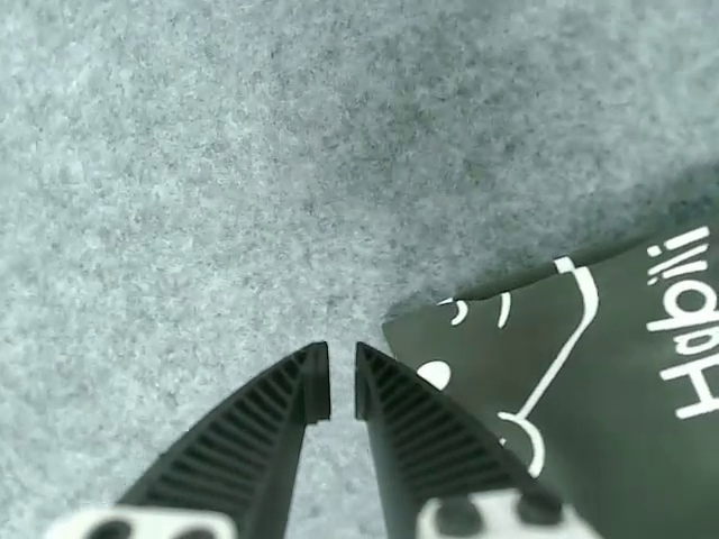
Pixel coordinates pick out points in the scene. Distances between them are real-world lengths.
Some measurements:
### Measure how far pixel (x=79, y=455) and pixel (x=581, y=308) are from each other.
~0.193 m.

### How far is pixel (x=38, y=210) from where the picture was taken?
~0.183 m.

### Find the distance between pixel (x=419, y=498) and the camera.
~0.081 m.

